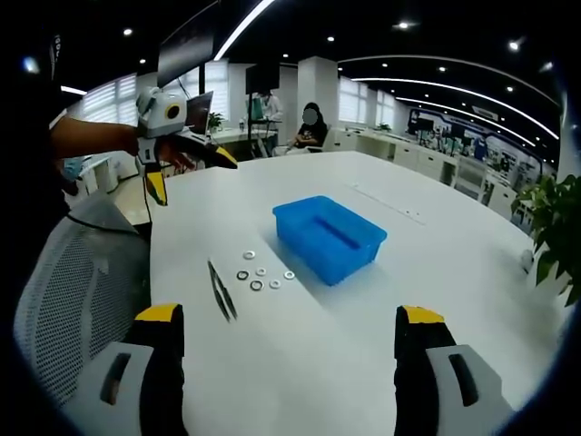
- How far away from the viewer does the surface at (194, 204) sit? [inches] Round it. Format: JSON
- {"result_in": 18}
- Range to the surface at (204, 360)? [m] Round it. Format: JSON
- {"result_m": 0.15}
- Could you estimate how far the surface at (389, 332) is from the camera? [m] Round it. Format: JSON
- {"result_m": 0.18}
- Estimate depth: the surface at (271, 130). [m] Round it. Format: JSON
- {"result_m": 2.49}
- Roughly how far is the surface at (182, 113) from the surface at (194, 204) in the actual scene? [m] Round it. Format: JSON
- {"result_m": 0.28}
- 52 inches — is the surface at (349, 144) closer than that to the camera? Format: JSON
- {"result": false}
